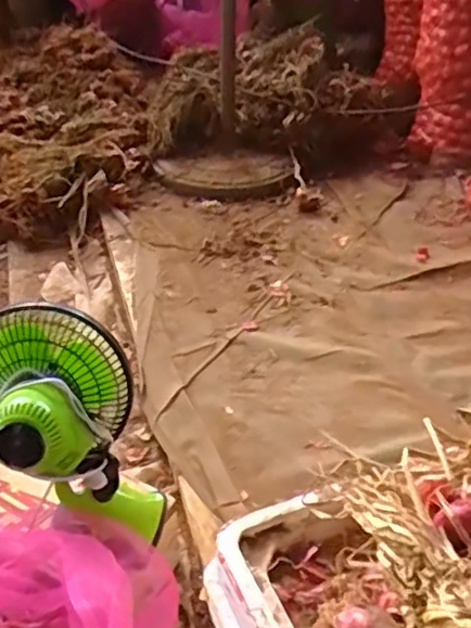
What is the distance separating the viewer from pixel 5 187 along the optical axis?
5.162ft

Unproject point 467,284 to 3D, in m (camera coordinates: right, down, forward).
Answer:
(0.473, -0.059, 1.378)

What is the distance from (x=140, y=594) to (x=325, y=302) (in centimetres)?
70.9

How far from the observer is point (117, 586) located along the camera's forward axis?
61.6 centimetres

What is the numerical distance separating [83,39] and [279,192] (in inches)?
36.32

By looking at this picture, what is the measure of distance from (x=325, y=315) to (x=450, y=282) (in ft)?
0.932

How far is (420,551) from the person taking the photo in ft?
1.398

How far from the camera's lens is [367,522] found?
1.543 ft

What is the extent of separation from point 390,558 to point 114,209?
1262mm

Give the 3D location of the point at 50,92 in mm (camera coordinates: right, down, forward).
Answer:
(-540, -645, 1886)

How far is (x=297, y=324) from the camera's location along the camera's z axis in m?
1.286

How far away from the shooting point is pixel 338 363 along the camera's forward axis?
3.979 feet

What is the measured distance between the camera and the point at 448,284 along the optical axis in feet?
4.501

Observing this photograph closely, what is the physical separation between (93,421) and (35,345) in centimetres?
11.5

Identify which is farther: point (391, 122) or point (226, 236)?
point (391, 122)

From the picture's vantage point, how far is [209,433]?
1.062 metres

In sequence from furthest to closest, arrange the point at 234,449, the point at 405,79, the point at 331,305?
the point at 405,79 > the point at 331,305 > the point at 234,449

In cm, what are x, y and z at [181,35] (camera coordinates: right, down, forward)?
(-18.4, -93.9, 221.6)

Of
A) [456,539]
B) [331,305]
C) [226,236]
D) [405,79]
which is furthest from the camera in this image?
[405,79]

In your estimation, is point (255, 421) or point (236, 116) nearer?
point (255, 421)

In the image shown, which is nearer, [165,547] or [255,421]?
[165,547]

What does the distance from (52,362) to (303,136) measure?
45.95 inches

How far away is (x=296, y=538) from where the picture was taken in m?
0.522
